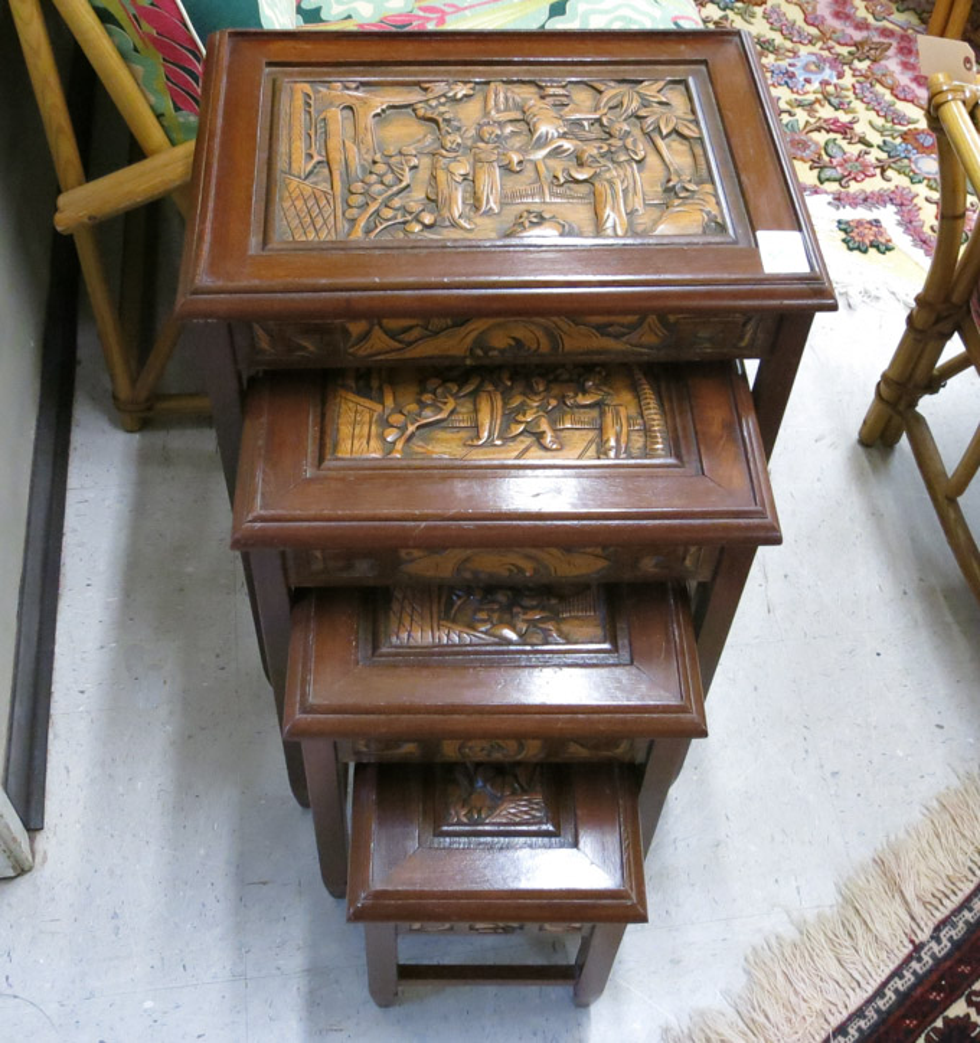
Distance of the nesting table set seen at (496,442) relative to the surface at (937,303)?
2.6 feet.

Distance of the surface at (431,239) relative to the surface at (853,754)?
2.7 feet.

Does the gap between the lens and the surface at (81,775) exceed 4.2 feet? (Y/N)
Y.

For the surface at (937,303) and the nesting table set seen at (496,442), which is farther from the camera?
The surface at (937,303).

